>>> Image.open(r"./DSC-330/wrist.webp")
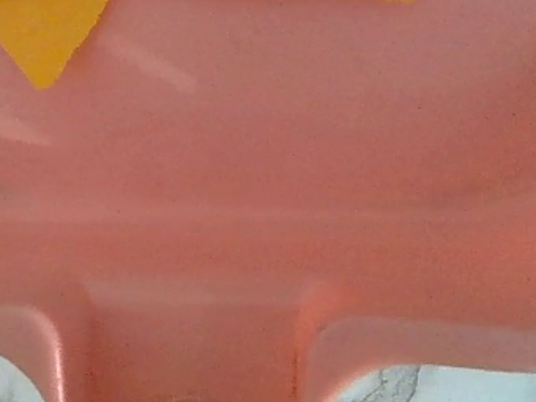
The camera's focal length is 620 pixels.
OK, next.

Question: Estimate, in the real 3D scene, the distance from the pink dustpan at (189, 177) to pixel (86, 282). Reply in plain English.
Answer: ~24 mm

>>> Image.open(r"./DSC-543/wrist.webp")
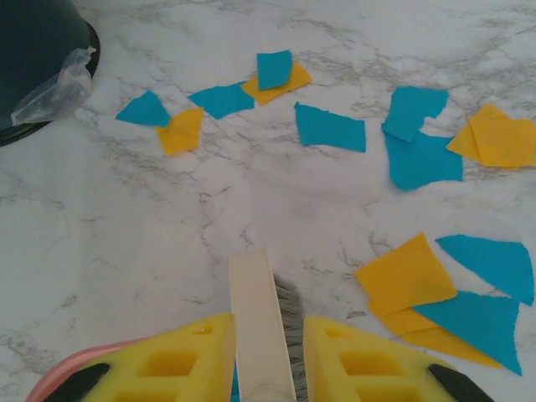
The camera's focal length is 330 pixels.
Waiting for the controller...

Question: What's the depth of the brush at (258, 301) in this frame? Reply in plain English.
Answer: Estimated at 105 mm.

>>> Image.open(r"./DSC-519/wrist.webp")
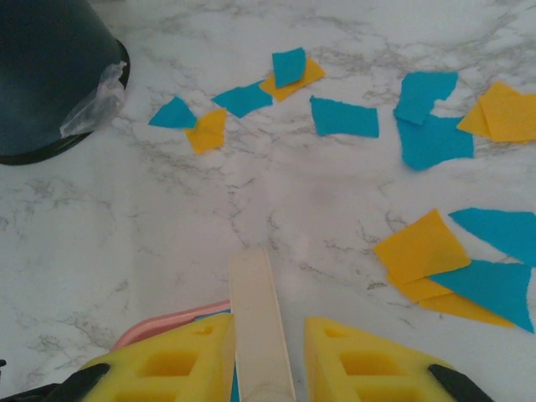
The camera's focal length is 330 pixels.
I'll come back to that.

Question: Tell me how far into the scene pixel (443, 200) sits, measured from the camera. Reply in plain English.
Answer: It's roughly 273 mm from the lens.

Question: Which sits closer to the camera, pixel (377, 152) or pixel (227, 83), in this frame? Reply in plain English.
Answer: Pixel (377, 152), it seems.

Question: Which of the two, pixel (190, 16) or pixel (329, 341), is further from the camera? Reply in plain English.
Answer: Pixel (190, 16) is more distant.

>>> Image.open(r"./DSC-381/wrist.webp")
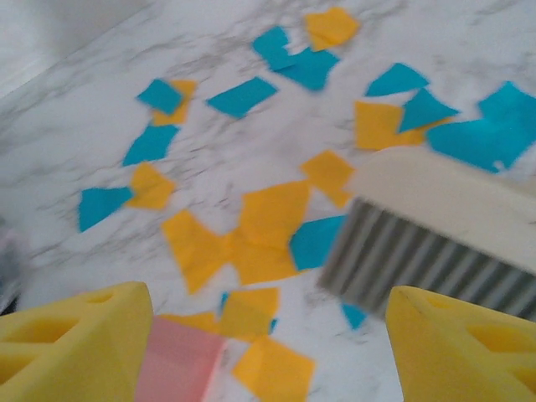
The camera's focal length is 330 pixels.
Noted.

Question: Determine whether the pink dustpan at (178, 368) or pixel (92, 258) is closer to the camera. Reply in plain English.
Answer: The pink dustpan at (178, 368) sits closer.

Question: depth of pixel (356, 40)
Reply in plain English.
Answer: Somewhere near 388 mm.

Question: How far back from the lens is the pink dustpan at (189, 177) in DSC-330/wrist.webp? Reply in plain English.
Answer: 86 mm from the camera.

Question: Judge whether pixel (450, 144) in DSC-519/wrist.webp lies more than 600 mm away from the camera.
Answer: no

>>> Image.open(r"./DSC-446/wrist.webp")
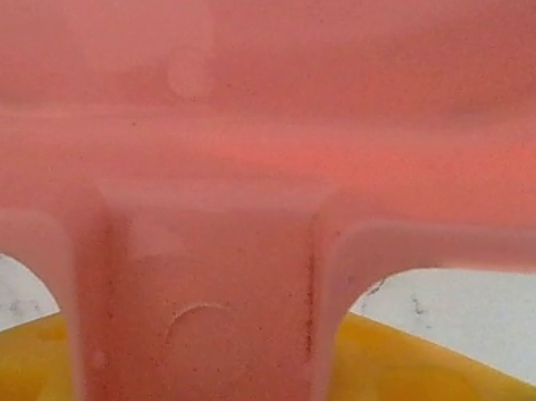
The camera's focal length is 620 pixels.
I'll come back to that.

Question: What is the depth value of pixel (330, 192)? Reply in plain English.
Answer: The depth is 66 mm.

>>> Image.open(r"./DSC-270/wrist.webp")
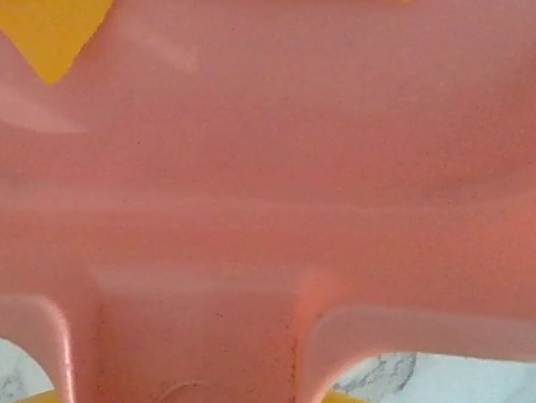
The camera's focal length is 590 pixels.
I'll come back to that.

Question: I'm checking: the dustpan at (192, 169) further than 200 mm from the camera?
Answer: no

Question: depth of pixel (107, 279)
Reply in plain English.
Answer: 70 mm from the camera.

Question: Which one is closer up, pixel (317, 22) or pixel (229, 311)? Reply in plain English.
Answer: Looks like pixel (229, 311).

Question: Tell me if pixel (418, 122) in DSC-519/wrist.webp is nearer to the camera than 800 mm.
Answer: yes

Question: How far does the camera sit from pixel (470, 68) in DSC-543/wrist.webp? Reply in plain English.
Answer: It's 322 mm away.

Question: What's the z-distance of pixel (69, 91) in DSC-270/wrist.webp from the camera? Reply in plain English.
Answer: Maybe 93 mm.

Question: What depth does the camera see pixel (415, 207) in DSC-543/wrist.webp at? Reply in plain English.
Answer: Approximately 264 mm.

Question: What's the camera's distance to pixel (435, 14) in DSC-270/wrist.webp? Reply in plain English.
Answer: Close to 95 mm.

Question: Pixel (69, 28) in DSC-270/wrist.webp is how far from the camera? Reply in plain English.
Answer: I'd estimate 88 mm.

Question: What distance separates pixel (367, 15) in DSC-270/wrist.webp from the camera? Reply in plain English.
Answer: Approximately 94 mm.

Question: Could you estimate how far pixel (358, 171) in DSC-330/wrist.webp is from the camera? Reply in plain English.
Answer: About 86 mm.

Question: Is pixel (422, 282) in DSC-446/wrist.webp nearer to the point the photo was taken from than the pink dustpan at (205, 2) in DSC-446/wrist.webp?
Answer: no

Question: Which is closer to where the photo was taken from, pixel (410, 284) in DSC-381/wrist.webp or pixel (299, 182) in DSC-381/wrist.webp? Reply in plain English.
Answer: That's pixel (410, 284) in DSC-381/wrist.webp.

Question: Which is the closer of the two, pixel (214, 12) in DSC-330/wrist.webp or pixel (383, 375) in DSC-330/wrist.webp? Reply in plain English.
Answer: That's pixel (214, 12) in DSC-330/wrist.webp.

